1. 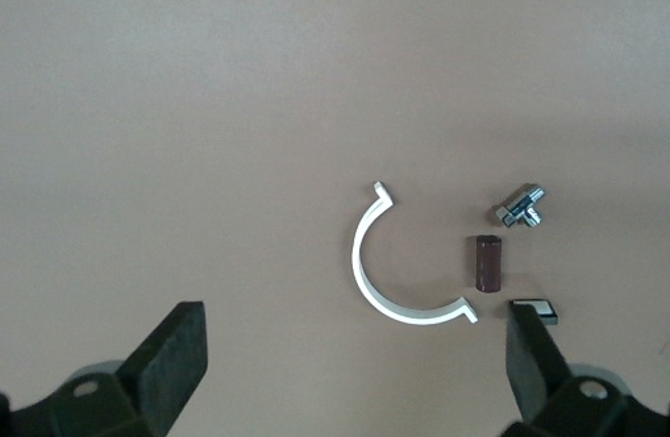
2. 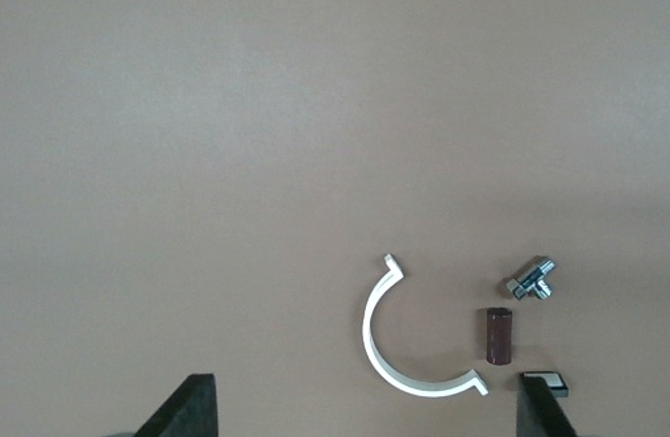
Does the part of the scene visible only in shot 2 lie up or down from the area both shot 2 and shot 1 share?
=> Up
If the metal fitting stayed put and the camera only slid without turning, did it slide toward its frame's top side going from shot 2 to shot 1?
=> No
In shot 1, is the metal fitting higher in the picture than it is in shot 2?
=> Yes
